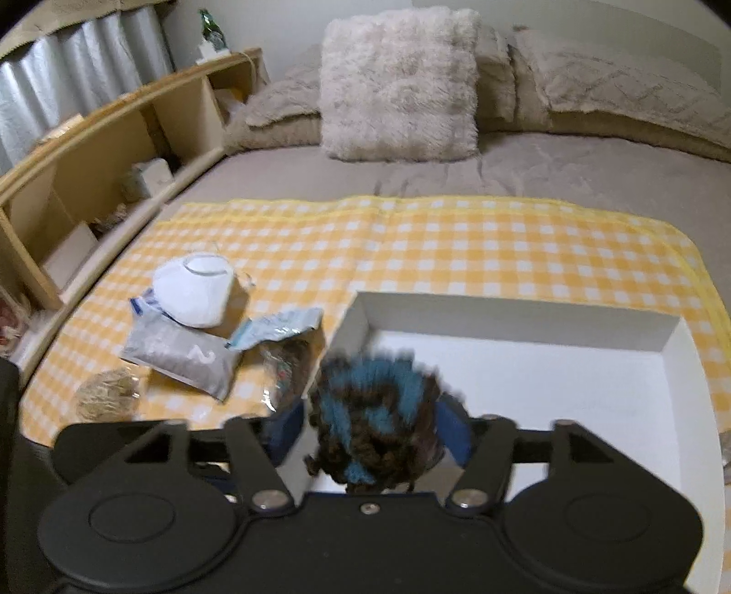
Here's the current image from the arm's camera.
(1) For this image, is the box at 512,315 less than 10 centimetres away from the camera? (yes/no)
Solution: No
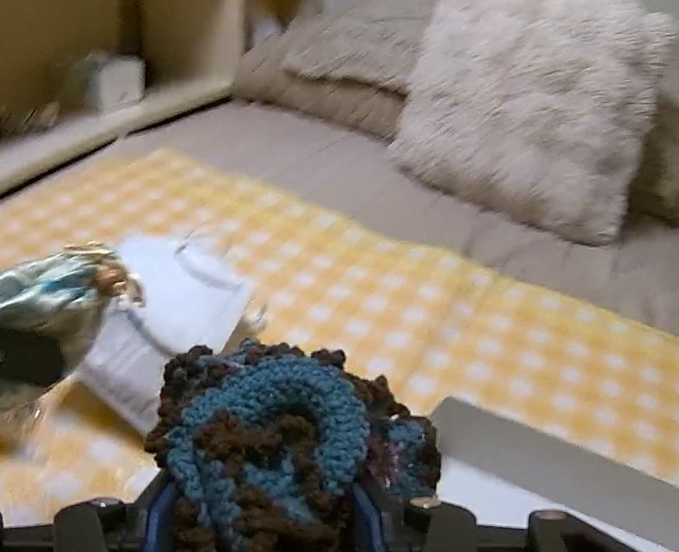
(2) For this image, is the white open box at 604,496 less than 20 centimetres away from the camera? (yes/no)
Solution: No
